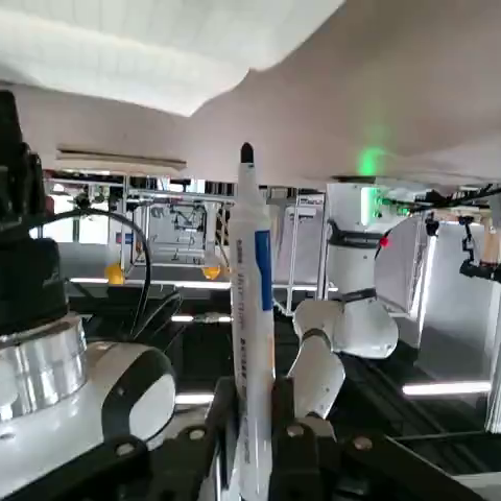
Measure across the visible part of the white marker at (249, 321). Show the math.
Physical size ≈ 1.4 cm
Edges: (232, 322), (274, 321)
Size in pixels = √((274 − 232)² + (322 − 321)²) = 42 px
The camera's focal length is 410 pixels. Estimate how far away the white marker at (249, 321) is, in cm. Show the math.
Depth = focal length × physical size ÷ size in pixels = 410 × 1.4 ÷ 42 = 13.7 cm
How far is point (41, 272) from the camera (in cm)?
27.0
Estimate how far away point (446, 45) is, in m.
0.174
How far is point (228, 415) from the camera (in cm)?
12.4
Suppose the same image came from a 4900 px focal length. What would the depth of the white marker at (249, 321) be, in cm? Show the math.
Depth = focal length × physical size ÷ size in pixels = 4900 × 1.4 ÷ 42 = 163.3 cm
